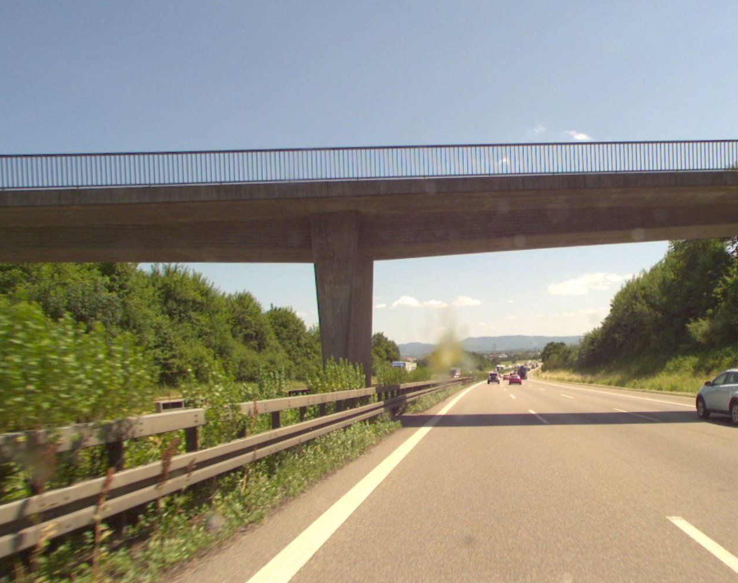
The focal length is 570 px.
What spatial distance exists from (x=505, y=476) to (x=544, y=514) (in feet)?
7.99

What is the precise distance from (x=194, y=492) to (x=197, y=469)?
903 mm

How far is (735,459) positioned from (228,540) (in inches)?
328

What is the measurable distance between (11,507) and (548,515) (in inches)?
179

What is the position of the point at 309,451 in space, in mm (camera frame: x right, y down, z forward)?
(-922, 2590, 9311)

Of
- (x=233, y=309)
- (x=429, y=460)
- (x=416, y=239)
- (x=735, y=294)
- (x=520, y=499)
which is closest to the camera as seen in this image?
(x=520, y=499)

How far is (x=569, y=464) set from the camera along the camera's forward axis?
8741 millimetres

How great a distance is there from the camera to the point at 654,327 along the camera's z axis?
65.3 meters

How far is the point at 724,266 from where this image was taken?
5273 centimetres

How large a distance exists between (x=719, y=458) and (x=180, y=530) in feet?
28.1

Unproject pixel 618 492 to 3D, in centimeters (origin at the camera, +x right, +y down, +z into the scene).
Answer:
(314, 248, 648)

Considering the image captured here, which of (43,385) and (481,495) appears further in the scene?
(481,495)

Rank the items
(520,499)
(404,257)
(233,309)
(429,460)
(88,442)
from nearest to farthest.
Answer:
(88,442), (520,499), (429,460), (404,257), (233,309)

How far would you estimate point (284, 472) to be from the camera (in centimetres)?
794

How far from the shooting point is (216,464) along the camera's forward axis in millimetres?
6503

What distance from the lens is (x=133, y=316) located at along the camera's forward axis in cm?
4721

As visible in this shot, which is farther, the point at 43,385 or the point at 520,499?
the point at 520,499

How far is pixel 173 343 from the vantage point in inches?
1934

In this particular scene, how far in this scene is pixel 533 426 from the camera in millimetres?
15512

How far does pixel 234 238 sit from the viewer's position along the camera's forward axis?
19102 millimetres

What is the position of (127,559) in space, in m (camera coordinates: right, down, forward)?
(-1.83, 2.05, 4.56)

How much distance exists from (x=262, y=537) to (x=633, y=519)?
3.73 metres

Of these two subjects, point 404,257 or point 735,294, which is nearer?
point 404,257
